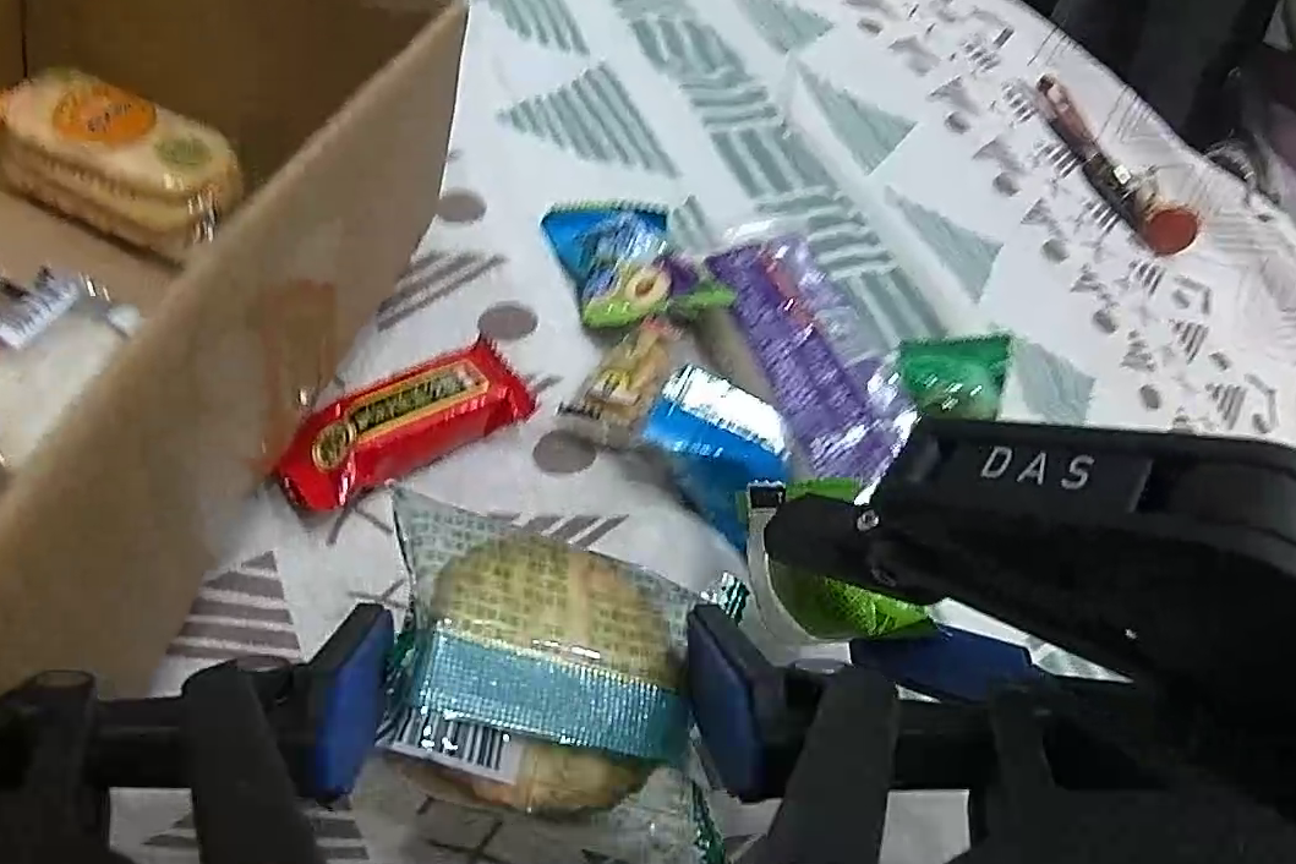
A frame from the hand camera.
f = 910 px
[request] Turned a quarter turn counterclockwise, would the white packet at 25,388 sit above the red bar in the picture? Return JSON.
[reply] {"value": "no"}
[request] If you convert top-origin pixel y to y-up coordinates using y' = height - y, which has the larger y', the orange cracker pack or the red bar? Return JSON.
[reply] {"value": "the orange cracker pack"}
[request] To shift a zoomed-in viewing window from the orange cracker pack over to the red bar, would the window move right or left? Return JSON.
[reply] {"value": "right"}
[request] Sorting the image centre and the orange cracker pack by x descending, which comes first, the centre or the object? Return JSON.
[reply] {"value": "the centre"}
[request] Sliding the white packet at 25,388 straight sideways out of the frame, which way is the shorter trip, left or right? Return JSON.
[reply] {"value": "left"}
